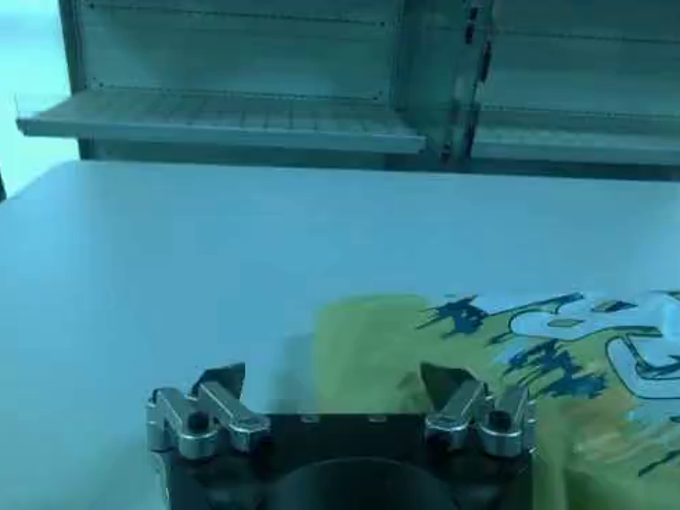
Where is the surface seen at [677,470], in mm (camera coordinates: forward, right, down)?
(183, 129, 83)

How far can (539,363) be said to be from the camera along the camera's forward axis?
0.744 feet

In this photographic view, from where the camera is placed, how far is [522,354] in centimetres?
23.3

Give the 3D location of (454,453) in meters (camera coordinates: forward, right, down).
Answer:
(0.132, 0.032, 0.057)

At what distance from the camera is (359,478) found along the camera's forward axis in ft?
0.39

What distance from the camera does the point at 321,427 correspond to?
0.453ft

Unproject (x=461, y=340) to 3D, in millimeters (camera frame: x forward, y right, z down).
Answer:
(245, 64, 45)

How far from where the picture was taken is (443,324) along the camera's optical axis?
254 mm

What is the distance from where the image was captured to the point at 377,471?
119 millimetres

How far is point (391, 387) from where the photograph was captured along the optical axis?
215 millimetres

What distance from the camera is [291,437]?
134 millimetres

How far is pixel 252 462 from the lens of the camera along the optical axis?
12.6 centimetres
